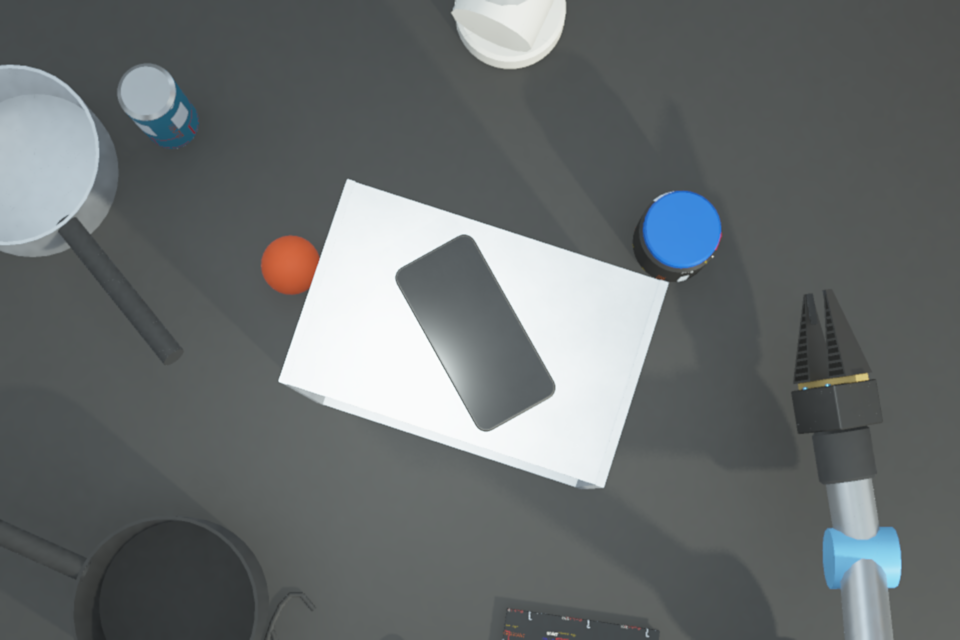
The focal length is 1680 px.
- Camera distance of the jar at (677, 236)? Give it in m. No need to be exact. Tell me briefly.
- It's 1.5 m away.
- Need depth of the phone at (475, 333) from the camera. Give it in m. No need to be exact. Tell me briefly.
- I'd estimate 1.3 m.
- Need depth of the spot at (875, 532) from the camera. Give it in m. No need to be exact. Tell me briefly.
- The depth is 1.5 m.
- How much distance separates the camera from the can at (158, 106)? Give it in m. No need to be exact. Tell me briefly.
- 1.5 m or so.
- The spot at (90, 211) — depth? Give it in m. No need to be exact. Tell me briefly.
- 1.6 m from the camera.
- Estimate depth: the ball at (290, 264). Give it in m. No need to be exact. Tell me briefly.
- The ball at (290, 264) sits about 1.6 m away.
